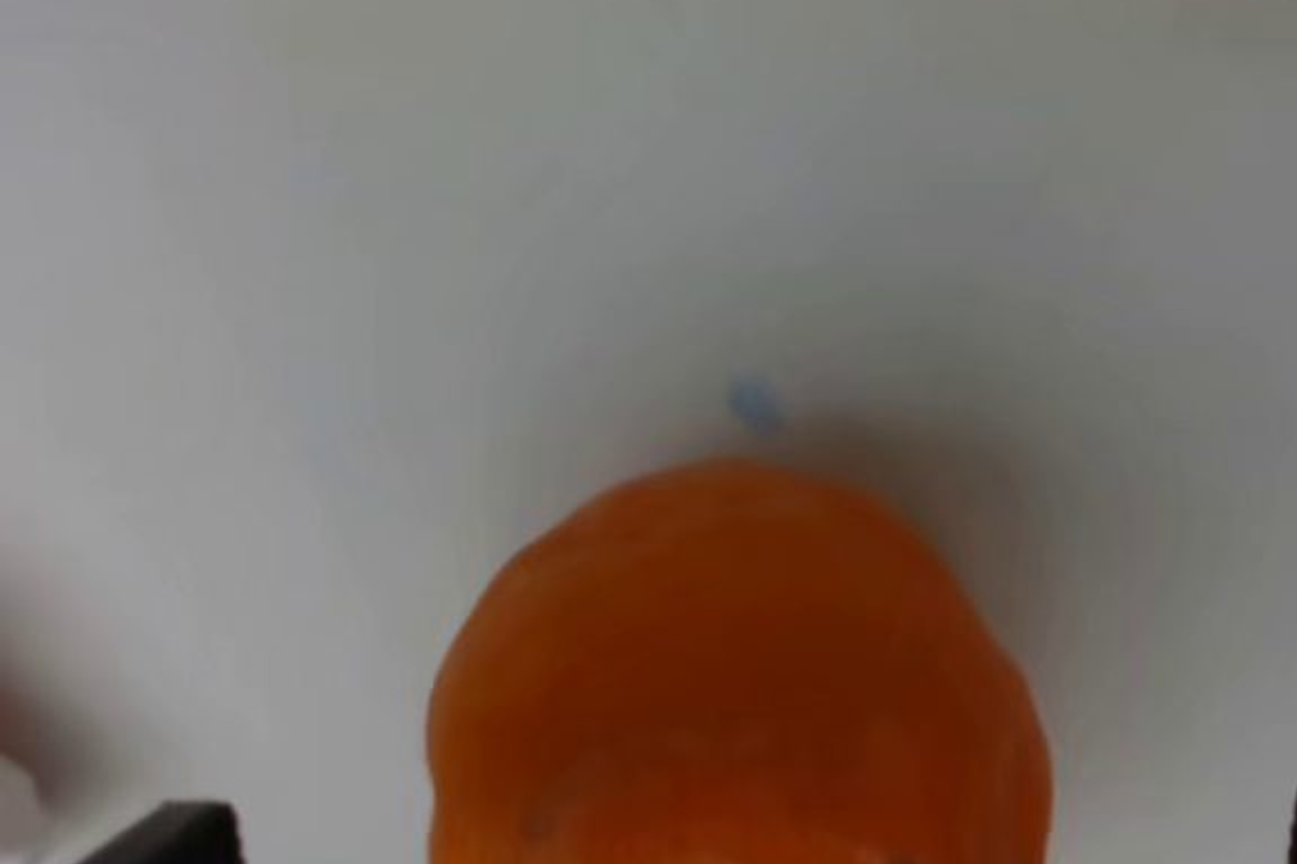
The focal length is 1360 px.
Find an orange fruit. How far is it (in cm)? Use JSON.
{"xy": [734, 732], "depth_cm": 14.3}
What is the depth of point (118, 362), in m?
0.202
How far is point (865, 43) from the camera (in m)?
0.182
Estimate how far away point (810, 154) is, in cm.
18.6
